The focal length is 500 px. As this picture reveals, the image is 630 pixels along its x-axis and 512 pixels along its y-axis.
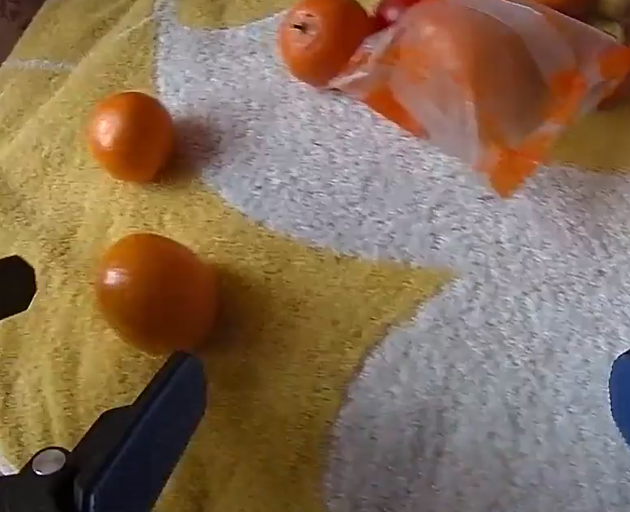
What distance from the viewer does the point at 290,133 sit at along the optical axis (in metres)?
0.179

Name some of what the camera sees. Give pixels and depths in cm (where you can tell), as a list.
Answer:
- yellow-and-white terry towel [531, 334]: 12.8 cm
- clear plastic bag [483, 83]

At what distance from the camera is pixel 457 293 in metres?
0.139

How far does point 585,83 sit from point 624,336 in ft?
0.241

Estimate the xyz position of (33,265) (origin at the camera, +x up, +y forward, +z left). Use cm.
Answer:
(-0.6, 18.1, 11.6)

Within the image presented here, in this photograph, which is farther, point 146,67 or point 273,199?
point 146,67

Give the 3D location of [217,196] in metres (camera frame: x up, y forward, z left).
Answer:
(0.021, 0.175, 0.035)

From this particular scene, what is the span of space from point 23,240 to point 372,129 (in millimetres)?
153

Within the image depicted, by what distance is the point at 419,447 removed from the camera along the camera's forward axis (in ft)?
0.404

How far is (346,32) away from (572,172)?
0.094 m

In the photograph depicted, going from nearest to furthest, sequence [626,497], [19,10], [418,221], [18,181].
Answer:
[626,497] < [418,221] < [18,181] < [19,10]

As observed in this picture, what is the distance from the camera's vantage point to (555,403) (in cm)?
11.8

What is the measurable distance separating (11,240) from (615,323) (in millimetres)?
230

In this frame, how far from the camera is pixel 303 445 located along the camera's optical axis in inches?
5.16

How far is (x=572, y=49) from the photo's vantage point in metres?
0.118

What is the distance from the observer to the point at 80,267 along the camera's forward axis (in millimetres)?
175

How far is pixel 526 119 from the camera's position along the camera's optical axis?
11.5 centimetres

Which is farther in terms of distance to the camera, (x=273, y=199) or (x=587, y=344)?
(x=273, y=199)
